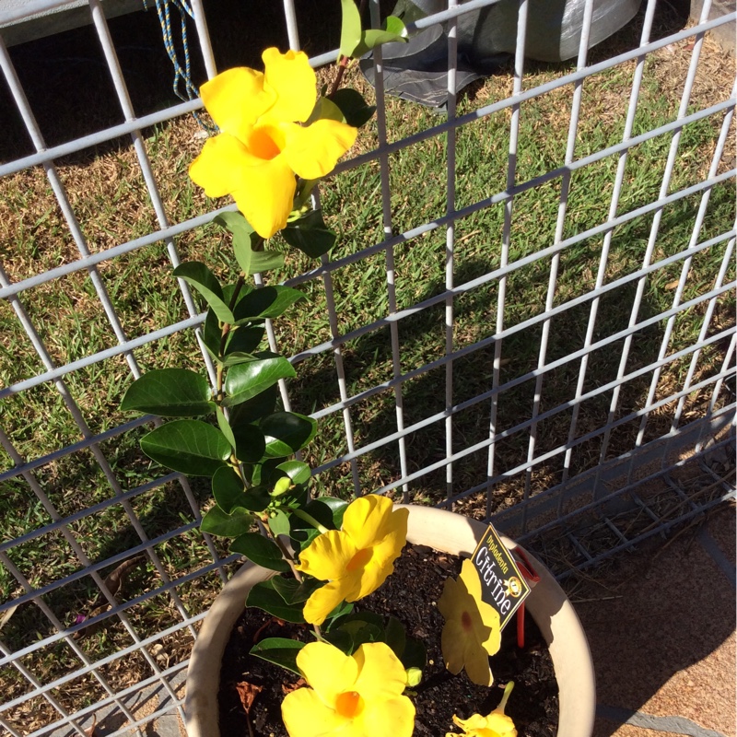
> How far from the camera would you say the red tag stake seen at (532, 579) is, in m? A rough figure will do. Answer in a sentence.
Measured from the camera, the red tag stake seen at (532, 579) is 0.90 m away.
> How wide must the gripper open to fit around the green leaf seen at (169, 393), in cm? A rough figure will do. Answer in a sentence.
From the image, the width of the green leaf seen at (169, 393) is estimated at 3 cm.
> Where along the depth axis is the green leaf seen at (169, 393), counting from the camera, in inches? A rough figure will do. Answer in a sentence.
The green leaf seen at (169, 393) has a depth from the camera of 30 in.
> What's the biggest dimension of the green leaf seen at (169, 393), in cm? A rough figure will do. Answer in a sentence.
Based on the photo, the length of the green leaf seen at (169, 393) is estimated at 5 cm.
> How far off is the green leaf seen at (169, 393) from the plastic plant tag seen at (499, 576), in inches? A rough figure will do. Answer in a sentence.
The distance from the plastic plant tag seen at (499, 576) to the green leaf seen at (169, 393) is 11 in.
